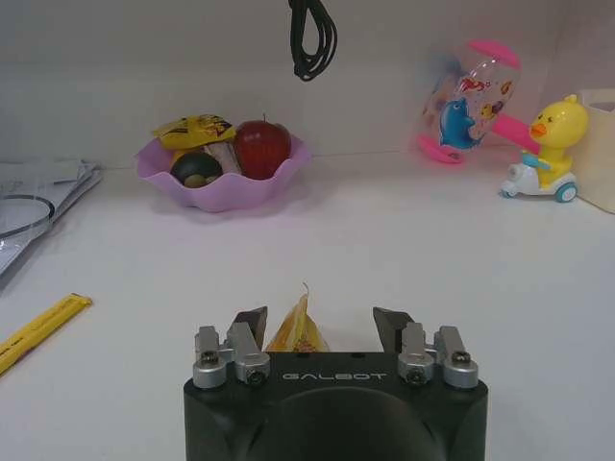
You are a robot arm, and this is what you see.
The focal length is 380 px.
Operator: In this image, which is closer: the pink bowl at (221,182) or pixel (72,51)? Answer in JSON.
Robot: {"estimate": "pink bowl at (221,182)"}
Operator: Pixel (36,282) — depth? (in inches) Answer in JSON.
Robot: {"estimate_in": 13.1}
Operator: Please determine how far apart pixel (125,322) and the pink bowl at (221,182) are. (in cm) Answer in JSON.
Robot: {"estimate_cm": 17.0}
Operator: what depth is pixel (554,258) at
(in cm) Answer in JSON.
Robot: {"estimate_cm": 36.7}
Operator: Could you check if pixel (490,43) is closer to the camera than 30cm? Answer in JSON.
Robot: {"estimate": false}
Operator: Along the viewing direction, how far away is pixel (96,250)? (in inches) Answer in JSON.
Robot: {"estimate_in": 15.0}
